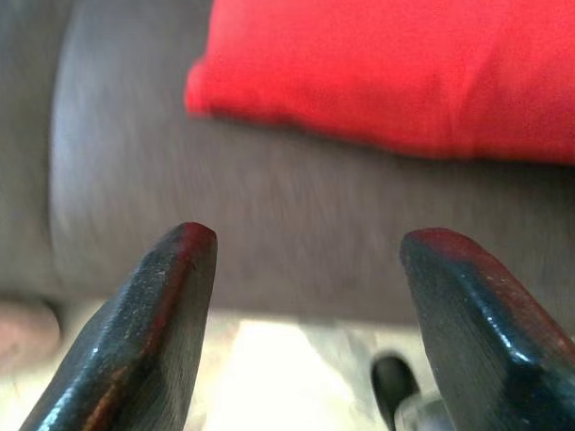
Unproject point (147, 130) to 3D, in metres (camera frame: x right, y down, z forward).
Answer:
(-0.101, -0.062, 0.276)

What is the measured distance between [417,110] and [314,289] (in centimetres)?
13.1

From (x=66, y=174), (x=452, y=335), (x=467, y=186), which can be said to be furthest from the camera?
(x=66, y=174)

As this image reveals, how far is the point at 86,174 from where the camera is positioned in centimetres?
29.1

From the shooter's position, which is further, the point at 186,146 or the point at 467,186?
the point at 186,146

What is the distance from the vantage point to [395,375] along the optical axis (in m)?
0.571

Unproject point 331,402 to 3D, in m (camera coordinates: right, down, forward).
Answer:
(0.068, 0.290, 0.594)

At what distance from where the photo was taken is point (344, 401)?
0.591 meters

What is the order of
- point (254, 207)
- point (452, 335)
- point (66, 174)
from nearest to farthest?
point (452, 335), point (254, 207), point (66, 174)

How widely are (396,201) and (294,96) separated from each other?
8.9cm

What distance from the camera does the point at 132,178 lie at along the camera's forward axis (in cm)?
27.7

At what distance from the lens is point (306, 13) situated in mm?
231

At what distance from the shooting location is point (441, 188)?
22.2 cm

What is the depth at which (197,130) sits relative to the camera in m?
0.264

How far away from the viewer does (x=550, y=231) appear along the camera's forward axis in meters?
0.213

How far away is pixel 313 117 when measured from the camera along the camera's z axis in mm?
236

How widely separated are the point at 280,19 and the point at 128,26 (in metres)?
0.142

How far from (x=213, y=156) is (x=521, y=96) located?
18.3 centimetres

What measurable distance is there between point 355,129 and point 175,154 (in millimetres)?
125

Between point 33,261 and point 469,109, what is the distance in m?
0.343

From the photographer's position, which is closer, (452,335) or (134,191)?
(452,335)

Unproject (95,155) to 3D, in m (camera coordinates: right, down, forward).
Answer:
(-0.145, -0.045, 0.289)
